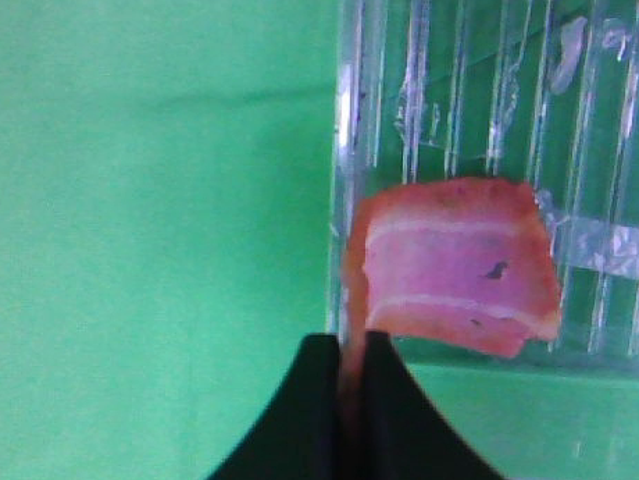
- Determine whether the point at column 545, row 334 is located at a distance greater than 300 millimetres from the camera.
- nope
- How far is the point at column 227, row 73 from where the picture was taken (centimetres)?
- approximately 18.2 centimetres
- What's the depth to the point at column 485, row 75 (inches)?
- approximately 6.9 inches
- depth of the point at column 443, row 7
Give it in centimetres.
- approximately 17.1 centimetres
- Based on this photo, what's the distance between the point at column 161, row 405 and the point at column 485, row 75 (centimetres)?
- approximately 13.5 centimetres
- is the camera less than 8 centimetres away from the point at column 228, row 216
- nope
